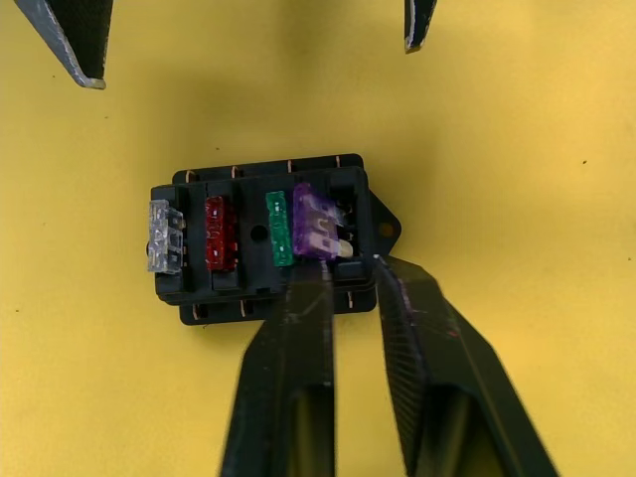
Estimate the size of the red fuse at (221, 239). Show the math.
True size ≈ 2.1 cm
Edges: (221, 197), (221, 270)
Apparent size = 270 - 197 = 73 px
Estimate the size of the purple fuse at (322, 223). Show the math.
True size ≈ 1.8 cm
Edges: (322, 197), (322, 258)
Apparent size = 258 - 197 = 61 px
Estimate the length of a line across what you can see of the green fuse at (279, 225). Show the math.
True size ≈ 2.1 cm
Edges: (275, 192), (284, 265)
Apparent size = √((284 - 275)² + (265 - 192)²) = 74 px
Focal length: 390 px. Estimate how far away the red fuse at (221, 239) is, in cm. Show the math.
Depth = focal length · true size / apparent size = 390 · 2.1 / 73 = 11.2 cm
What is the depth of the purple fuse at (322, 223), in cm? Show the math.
Depth = focal length · true size / apparent size = 390 · 1.8 / 61 = 11.5 cm
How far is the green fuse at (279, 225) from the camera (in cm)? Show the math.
Depth = focal length · true size / apparent size = 390 · 2.1 / 74 = 11.1 cm
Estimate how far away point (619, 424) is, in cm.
11.2
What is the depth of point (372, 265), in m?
0.112
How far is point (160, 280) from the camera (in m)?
0.111
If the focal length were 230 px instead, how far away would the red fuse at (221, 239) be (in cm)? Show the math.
Depth = focal length · true size / apparent size = 230 · 2.1 / 73 = 6.6 cm
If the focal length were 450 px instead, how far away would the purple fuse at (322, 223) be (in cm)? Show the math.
Depth = focal length · true size / apparent size = 450 · 1.8 / 61 = 13.3 cm
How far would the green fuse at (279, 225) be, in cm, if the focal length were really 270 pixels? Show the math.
Depth = focal length · true size / apparent size = 270 · 2.1 / 74 = 7.7 cm
